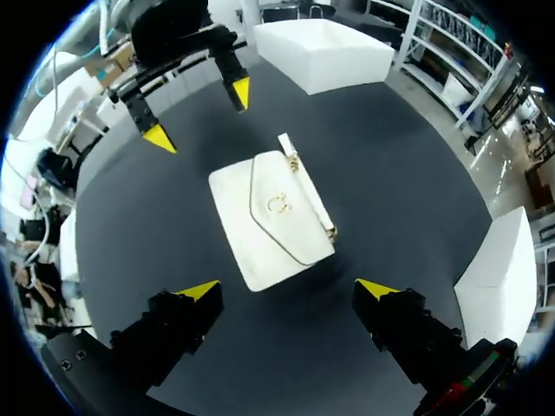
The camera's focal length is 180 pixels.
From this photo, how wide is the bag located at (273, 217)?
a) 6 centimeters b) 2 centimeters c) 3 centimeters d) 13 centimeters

d

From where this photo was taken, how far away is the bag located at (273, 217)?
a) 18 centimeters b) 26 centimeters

b

